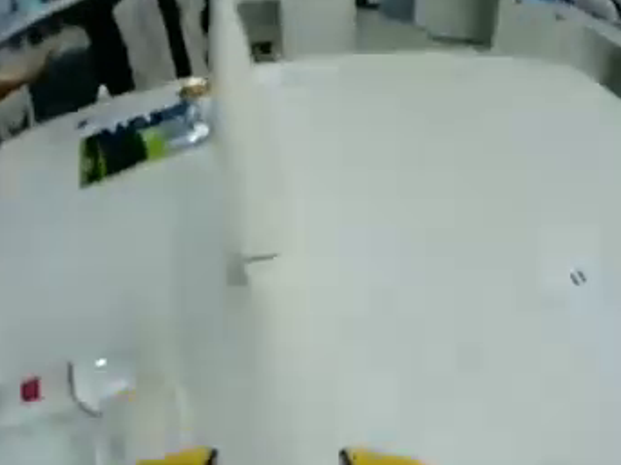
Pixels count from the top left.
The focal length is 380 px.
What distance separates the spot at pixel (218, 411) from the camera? 17.8 cm.
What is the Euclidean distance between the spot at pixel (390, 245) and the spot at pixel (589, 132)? 41.2 cm.
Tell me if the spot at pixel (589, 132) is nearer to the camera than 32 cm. No.
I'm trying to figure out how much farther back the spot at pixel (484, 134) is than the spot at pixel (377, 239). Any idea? 11.7 cm.
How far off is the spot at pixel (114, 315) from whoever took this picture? 22.2 cm.
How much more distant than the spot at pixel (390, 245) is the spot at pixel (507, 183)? 5.7 cm.
